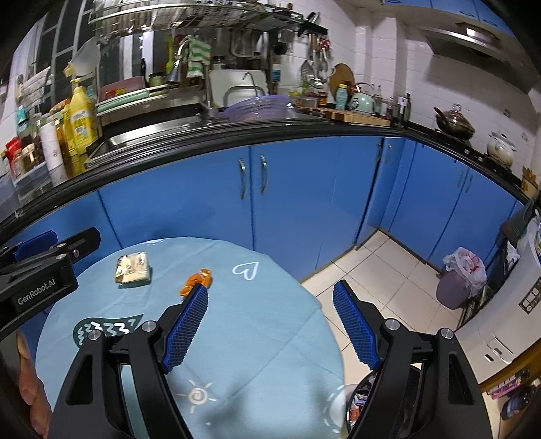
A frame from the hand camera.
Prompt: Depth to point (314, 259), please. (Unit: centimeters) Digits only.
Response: 101.0

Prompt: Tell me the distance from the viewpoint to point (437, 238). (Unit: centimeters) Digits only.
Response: 102.5

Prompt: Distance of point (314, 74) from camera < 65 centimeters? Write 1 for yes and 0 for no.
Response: 0

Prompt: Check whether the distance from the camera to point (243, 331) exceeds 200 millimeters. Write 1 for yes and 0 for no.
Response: 1

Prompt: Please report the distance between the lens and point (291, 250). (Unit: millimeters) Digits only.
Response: 834

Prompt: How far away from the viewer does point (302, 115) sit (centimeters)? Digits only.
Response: 72.8

